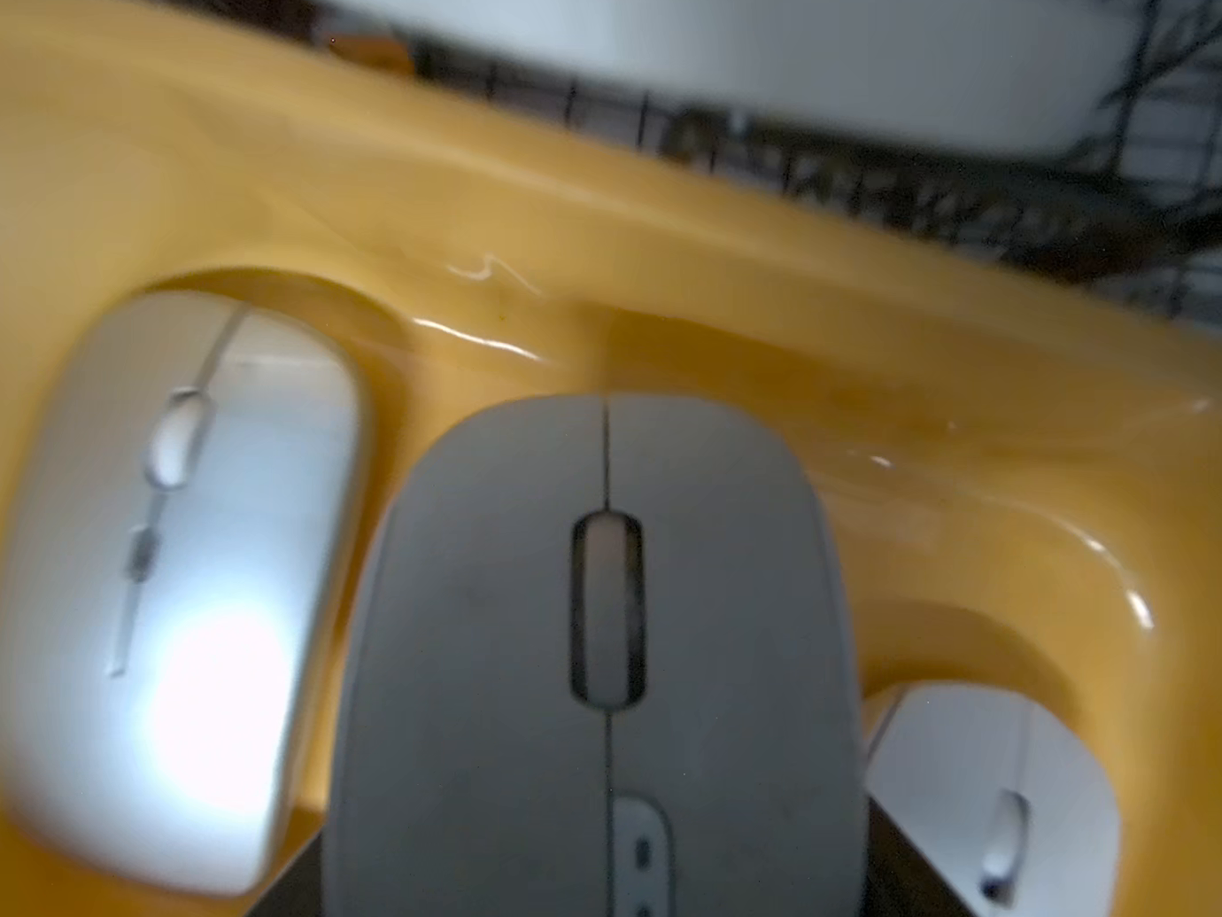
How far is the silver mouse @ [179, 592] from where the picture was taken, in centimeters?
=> 9.7
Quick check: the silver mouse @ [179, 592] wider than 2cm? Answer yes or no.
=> yes
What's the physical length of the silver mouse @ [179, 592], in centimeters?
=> 10.2
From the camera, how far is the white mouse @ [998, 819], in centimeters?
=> 11.0
